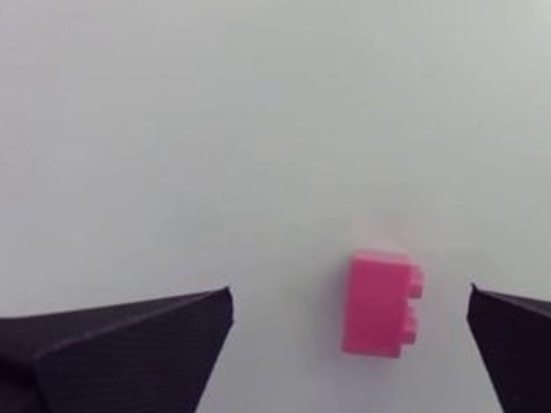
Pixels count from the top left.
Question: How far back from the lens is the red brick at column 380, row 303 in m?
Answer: approximately 0.119 meters

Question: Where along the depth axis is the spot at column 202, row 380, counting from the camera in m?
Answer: approximately 0.094 meters

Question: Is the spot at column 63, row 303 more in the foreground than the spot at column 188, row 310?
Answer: no

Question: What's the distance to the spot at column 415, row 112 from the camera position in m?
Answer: approximately 0.146 meters

